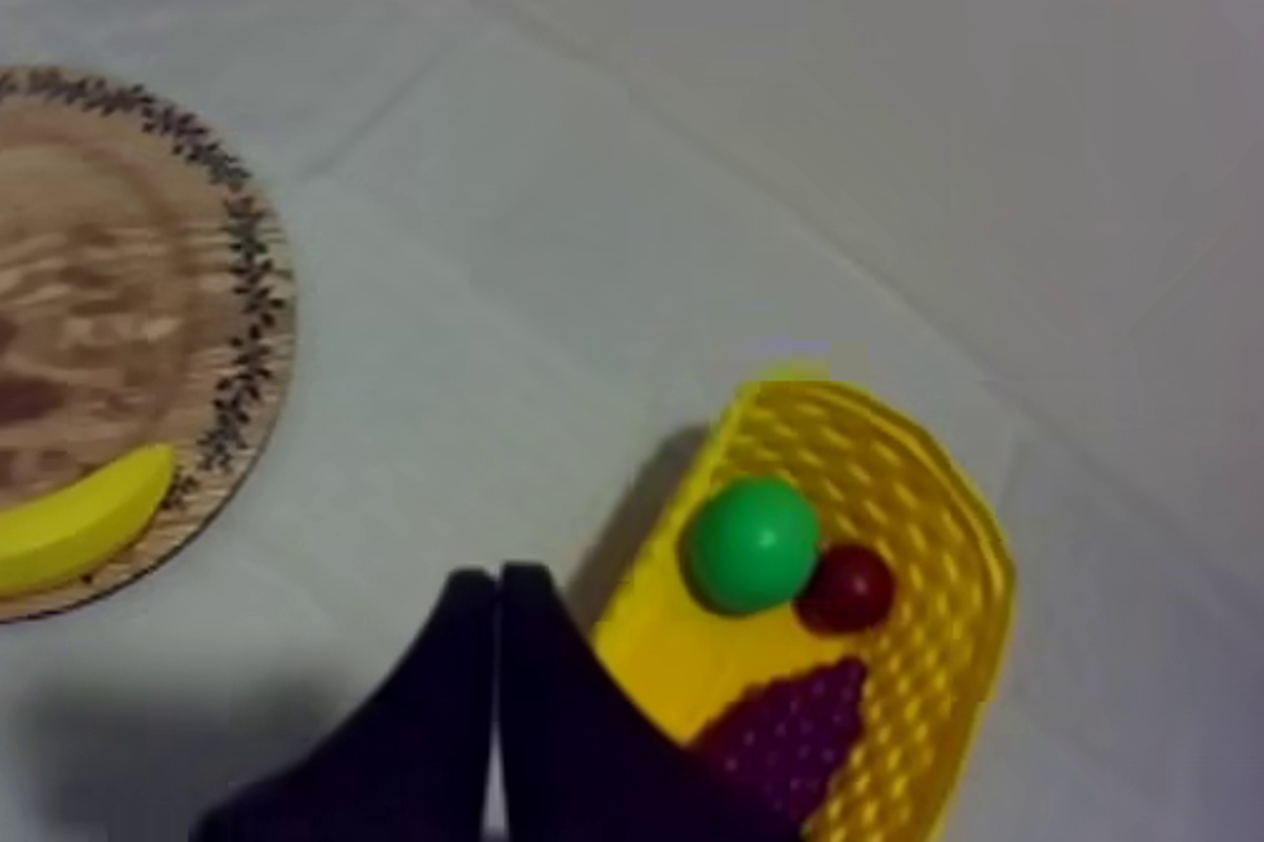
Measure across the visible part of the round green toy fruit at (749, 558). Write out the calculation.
True size ~ 6.5 cm
Opposite edges: (749, 477), (749, 615)
Apparent size = 615 - 477 = 138 px
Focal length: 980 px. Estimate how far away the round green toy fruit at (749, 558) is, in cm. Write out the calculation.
Depth = focal length * true size / apparent size = 980 * 6.5 / 138 = 46.2 cm
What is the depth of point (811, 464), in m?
0.465
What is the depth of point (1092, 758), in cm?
50.5
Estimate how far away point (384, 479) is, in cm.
44.1
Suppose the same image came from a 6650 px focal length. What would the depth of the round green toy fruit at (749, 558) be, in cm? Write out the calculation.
Depth = focal length * true size / apparent size = 6650 * 6.5 / 138 = 313.2 cm
